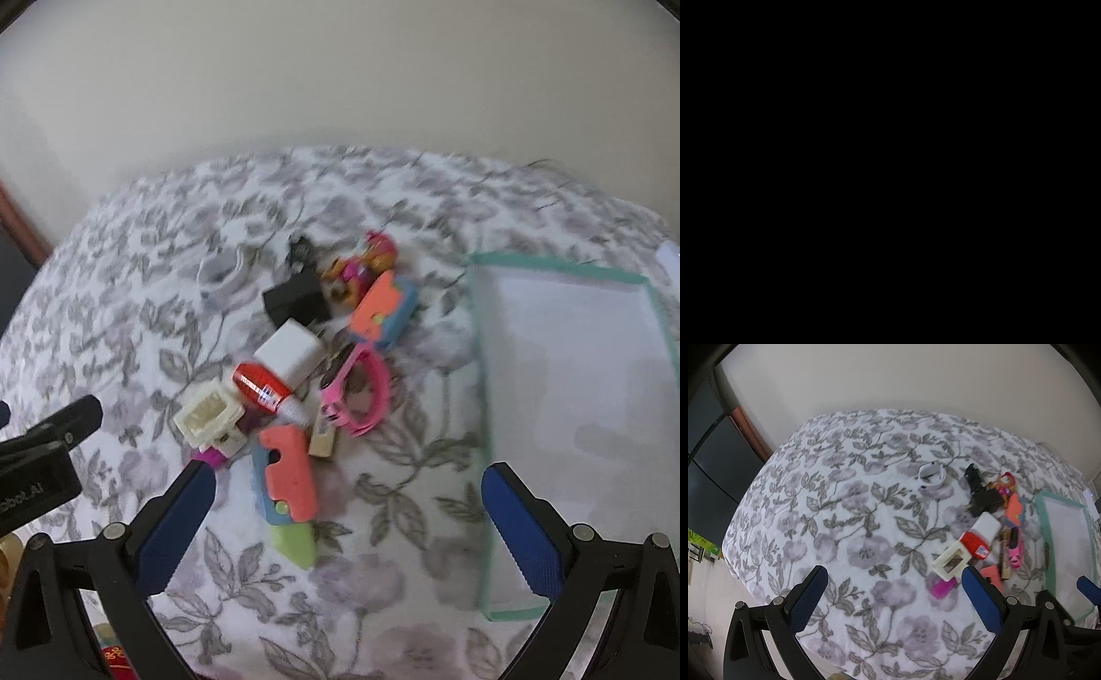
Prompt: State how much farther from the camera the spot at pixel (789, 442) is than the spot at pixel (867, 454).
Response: 12.2 cm

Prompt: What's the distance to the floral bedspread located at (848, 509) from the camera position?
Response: 28.8 cm

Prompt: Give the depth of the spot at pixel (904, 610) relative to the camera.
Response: 20.2 cm

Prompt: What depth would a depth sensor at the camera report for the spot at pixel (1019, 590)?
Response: 18.3 cm

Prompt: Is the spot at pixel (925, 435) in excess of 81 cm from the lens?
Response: nope

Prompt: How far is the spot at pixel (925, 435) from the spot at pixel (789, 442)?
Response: 51.9 cm

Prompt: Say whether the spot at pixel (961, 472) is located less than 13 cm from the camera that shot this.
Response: nope

